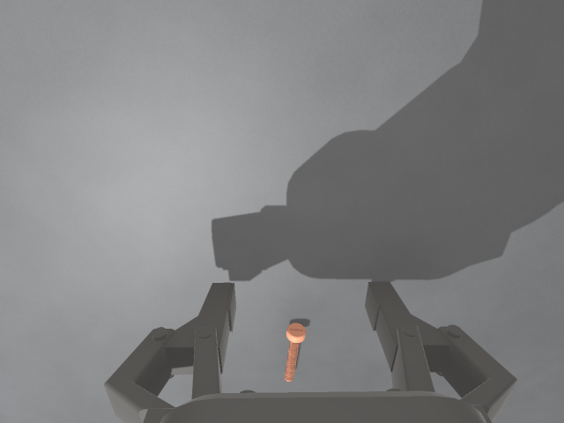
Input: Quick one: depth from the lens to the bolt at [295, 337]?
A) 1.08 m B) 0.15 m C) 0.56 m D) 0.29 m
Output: B
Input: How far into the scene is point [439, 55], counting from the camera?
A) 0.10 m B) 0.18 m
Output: A
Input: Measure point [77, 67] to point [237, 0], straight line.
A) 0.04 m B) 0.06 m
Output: B
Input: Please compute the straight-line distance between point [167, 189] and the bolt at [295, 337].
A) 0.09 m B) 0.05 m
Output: A
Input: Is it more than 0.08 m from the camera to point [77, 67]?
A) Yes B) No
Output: A
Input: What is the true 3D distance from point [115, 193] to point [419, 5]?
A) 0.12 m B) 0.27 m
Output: A
